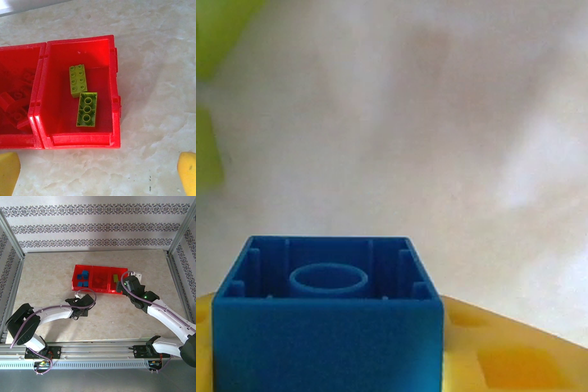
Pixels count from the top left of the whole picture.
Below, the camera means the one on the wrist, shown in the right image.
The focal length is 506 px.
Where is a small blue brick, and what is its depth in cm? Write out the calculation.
Pixel: (327, 331)
Opposite edges: (213, 338), (442, 338)
Size in pixels = 442 - 213 = 229 px
Actual size ~ 3.1 cm
Distance = focal length * actual size / size in pixels = 506 * 3.1 / 229 = 6.8 cm
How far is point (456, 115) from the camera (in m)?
0.121
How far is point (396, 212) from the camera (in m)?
0.122
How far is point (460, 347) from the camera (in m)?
0.071
